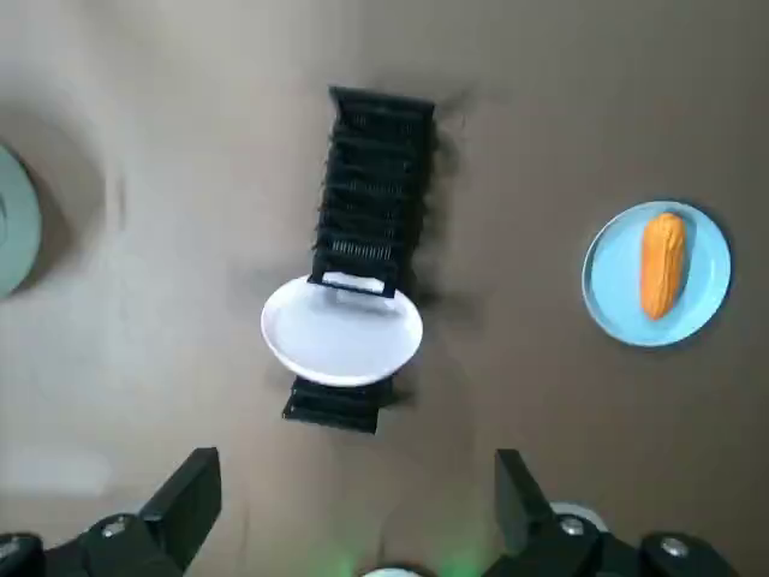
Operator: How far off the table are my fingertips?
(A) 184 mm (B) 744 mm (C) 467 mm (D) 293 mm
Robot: C
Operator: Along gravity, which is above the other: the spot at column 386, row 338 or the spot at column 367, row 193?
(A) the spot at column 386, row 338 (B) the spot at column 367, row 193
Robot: A
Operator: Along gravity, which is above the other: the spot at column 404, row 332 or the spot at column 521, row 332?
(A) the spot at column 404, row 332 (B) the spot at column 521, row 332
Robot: A
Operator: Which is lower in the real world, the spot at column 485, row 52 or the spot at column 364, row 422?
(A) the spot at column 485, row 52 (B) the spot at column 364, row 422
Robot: A
